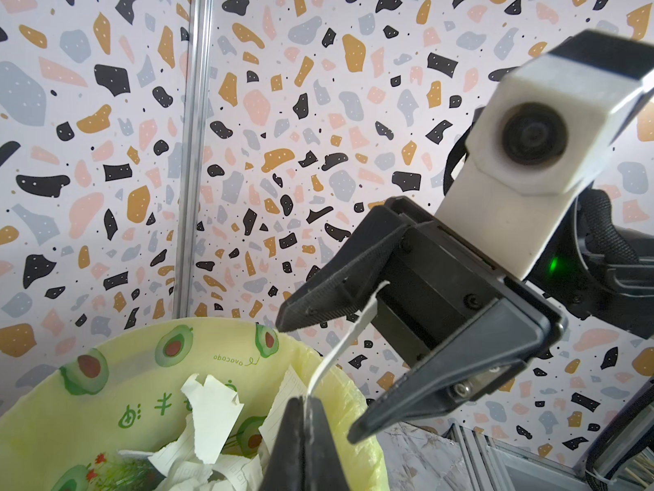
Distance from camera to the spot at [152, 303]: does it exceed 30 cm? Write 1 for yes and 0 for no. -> 1
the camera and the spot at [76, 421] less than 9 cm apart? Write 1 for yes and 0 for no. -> 0
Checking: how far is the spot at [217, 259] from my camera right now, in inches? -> 25.1 in
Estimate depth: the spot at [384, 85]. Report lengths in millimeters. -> 520 mm
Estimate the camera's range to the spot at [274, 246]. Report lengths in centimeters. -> 61.6 cm
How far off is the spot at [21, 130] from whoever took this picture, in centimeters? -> 29.7 cm
